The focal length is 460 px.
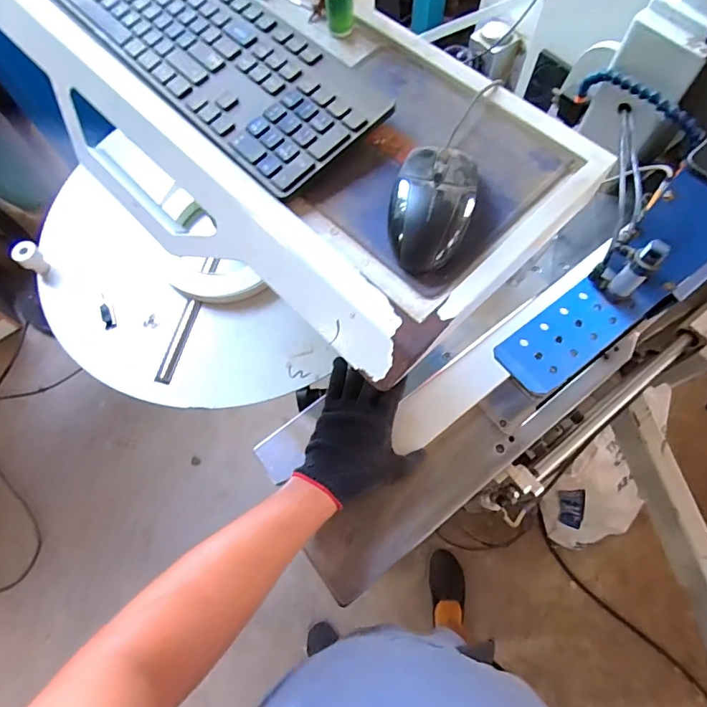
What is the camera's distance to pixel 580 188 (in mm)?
353

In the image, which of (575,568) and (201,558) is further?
(575,568)

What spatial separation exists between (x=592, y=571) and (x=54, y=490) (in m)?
1.63

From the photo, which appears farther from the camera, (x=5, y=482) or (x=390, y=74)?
(x=5, y=482)

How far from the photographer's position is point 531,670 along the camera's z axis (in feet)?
4.02

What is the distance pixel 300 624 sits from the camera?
1.32 meters

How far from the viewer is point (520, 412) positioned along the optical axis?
23.84 inches

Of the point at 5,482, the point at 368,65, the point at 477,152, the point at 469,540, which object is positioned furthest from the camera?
the point at 5,482

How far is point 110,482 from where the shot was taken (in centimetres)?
146.6

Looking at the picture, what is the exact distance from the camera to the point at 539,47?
87.4 cm

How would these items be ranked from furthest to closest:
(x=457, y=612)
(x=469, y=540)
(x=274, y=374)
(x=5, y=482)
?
(x=5, y=482) → (x=457, y=612) → (x=469, y=540) → (x=274, y=374)

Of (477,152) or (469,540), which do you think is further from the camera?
(469,540)

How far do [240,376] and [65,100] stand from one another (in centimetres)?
39.3

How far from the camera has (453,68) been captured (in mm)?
400

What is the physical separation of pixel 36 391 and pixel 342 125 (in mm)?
1642

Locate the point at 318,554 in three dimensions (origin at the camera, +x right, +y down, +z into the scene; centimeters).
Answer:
(-4.1, 23.5, 54.6)

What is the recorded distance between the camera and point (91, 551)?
1.42 m

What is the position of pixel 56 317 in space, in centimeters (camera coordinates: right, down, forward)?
(-47.0, -5.9, 71.1)

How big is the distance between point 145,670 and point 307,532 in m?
0.18

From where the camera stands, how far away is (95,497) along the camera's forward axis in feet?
4.75

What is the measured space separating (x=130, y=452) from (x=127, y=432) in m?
0.06

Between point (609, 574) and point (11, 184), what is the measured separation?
2.21 m

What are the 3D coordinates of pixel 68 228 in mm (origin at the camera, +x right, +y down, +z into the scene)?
(-484, -214, 758)
